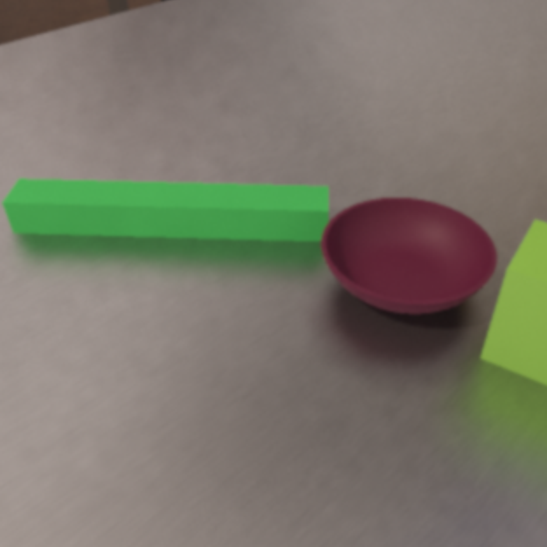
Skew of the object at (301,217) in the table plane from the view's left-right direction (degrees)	4
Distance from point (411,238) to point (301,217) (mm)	74
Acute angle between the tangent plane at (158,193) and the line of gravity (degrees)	90
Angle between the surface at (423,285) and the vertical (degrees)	90
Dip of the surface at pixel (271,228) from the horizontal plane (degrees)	90
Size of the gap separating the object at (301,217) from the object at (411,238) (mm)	9
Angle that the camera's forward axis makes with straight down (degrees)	50
